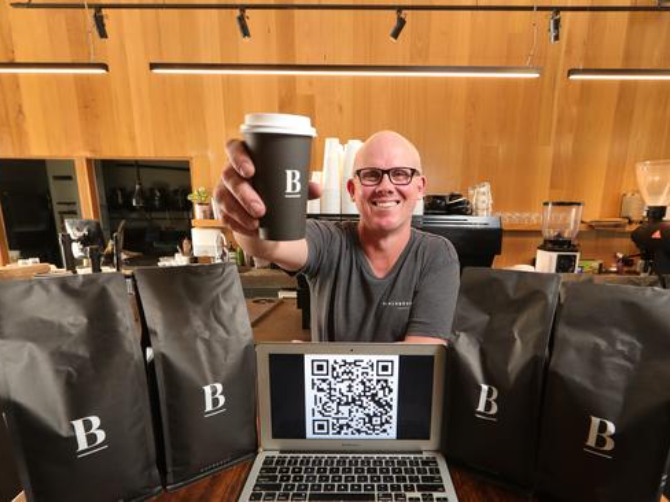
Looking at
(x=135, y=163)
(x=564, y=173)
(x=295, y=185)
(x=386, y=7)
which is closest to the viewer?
(x=295, y=185)

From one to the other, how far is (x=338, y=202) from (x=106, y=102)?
11.0 ft

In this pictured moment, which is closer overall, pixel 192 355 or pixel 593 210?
pixel 192 355

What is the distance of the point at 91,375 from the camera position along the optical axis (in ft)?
2.06

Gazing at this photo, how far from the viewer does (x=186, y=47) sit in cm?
383

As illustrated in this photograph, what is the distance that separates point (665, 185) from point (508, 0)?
2506 mm

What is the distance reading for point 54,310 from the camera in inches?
24.3

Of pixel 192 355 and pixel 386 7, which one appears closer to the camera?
pixel 192 355

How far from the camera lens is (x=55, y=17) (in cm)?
391

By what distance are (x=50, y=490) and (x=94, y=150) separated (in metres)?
4.44

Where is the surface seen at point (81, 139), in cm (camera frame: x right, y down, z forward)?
(-278, -125, 413)

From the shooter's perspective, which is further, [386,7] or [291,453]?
[386,7]

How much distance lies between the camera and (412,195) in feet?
3.81

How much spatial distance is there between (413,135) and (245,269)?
233 centimetres

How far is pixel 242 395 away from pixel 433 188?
350 centimetres

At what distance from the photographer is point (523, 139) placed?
3.57 m

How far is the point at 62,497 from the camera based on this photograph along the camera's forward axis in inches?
24.1

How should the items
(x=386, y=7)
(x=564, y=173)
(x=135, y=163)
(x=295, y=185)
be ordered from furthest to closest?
1. (x=135, y=163)
2. (x=564, y=173)
3. (x=386, y=7)
4. (x=295, y=185)

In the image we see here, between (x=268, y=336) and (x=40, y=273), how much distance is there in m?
1.20

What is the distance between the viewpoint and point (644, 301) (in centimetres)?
51

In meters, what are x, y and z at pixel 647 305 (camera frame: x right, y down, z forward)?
(0.51, 0.09, 0.50)

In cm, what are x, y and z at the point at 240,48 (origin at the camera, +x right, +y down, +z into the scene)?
(-98, -217, 378)

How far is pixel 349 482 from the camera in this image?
0.66 meters
